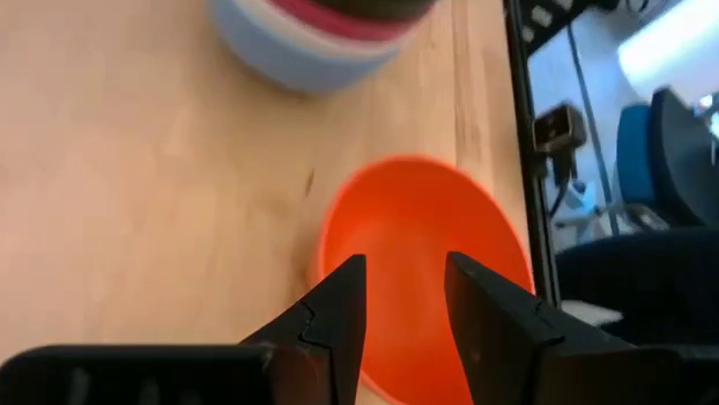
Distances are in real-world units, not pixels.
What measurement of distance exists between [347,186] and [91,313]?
0.151 m

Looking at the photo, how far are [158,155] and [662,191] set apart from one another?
1.122 metres

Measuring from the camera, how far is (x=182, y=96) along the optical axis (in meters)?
0.265

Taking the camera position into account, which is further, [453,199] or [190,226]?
[453,199]

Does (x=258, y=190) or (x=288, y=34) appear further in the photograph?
(x=258, y=190)

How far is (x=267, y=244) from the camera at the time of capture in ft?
0.834

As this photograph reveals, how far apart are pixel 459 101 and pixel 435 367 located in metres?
0.291

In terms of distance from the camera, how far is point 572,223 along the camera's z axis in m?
1.260

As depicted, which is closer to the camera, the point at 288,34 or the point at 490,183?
the point at 288,34

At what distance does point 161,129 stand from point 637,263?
2.750ft

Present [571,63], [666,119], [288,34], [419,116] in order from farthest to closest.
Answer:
1. [571,63]
2. [666,119]
3. [419,116]
4. [288,34]

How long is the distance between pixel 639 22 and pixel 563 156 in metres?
2.704

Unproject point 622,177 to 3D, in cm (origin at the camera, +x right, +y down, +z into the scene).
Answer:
(73.1, -6.9, 102.2)

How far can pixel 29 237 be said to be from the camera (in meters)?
0.195

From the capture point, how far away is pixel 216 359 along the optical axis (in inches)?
1.37

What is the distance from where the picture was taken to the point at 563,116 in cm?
38.2

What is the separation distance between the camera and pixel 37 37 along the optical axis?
23.4 centimetres

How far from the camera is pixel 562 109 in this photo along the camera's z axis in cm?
38.8

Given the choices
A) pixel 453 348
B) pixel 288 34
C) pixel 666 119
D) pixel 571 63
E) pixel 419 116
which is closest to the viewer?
pixel 288 34

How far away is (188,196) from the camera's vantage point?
24.2 cm

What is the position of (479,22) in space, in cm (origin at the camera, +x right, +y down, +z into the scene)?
(16.3, -24.5, 50.7)

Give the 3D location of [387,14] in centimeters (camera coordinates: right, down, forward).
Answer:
(1.7, -11.2, 22.2)

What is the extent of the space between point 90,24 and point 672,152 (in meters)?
1.240
